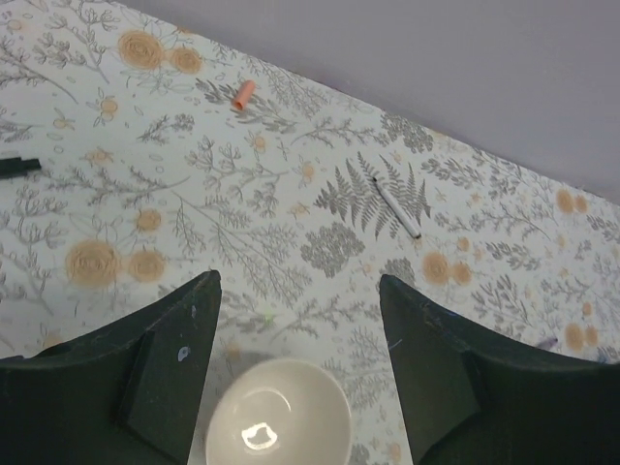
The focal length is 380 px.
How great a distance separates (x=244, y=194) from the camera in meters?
0.369

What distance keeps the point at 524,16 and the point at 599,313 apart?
1.520 ft

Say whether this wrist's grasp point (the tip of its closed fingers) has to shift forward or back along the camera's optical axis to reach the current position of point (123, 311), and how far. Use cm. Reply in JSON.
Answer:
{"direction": "forward", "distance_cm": 15.9}

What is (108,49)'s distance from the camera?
0.340 meters

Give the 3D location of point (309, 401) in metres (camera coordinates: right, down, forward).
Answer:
(0.006, 0.143, 0.328)

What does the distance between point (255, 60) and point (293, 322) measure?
273 mm

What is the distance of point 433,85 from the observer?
0.429 metres

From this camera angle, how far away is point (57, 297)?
291mm

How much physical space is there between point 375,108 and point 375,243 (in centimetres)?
16.4

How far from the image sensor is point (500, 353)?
2.88 inches

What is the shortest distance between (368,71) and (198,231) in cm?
25.6

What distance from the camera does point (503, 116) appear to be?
46.6cm

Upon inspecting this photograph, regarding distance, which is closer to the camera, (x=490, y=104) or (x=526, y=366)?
(x=526, y=366)

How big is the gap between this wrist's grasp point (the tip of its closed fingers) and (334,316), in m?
0.247

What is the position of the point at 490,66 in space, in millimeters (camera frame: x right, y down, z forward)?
(195, -175, 389)

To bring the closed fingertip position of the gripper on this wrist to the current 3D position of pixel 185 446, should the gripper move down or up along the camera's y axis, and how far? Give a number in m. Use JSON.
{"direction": "down", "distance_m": 0.043}

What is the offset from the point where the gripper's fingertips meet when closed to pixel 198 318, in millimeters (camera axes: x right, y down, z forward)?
(-32, 8, -29)

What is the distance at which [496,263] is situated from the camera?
49.4 centimetres

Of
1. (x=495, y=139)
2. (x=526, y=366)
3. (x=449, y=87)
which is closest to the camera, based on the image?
(x=526, y=366)

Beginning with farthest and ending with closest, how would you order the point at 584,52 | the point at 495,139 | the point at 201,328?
the point at 495,139 → the point at 584,52 → the point at 201,328

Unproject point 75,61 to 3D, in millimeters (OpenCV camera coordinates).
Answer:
(-198, -152, 326)

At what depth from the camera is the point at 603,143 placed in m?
0.495

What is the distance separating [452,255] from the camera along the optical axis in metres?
0.465

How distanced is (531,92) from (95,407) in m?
0.496

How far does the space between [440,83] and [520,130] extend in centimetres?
14.6

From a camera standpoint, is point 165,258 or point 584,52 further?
point 584,52

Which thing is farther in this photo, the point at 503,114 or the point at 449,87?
the point at 503,114
